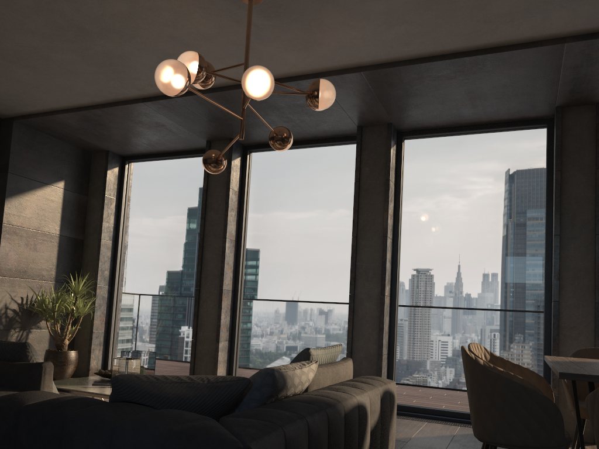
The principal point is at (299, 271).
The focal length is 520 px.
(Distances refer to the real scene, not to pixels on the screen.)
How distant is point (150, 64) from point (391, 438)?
12.0 ft

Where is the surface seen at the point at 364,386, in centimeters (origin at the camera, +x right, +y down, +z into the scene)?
(34, 61, 275)

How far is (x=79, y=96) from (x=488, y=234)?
4.39 m

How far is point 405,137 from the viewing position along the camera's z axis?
5.62 m

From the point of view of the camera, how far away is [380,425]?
277 cm

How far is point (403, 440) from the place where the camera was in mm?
4129

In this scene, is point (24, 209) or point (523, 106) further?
point (24, 209)

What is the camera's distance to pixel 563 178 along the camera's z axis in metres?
4.73

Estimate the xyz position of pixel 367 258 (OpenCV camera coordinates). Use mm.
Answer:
(709, -143, 5378)

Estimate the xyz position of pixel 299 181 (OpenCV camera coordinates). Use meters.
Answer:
(0.00, -1.06, 6.08)

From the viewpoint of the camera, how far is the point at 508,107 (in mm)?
4868

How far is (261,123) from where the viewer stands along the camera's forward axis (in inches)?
221

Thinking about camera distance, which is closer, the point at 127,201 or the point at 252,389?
the point at 252,389

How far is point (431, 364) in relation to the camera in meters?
5.27

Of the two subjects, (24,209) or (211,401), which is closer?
(211,401)

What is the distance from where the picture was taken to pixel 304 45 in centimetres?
405

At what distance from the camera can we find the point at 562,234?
15.4ft

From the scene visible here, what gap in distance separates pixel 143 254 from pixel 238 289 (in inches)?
61.5

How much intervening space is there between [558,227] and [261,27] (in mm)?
3099

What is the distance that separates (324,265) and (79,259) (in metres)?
3.39

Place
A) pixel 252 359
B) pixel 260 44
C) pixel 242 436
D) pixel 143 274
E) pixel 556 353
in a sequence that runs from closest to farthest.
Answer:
pixel 242 436
pixel 260 44
pixel 556 353
pixel 252 359
pixel 143 274

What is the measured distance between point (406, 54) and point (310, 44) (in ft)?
2.50

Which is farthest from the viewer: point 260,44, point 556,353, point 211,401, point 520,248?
point 520,248
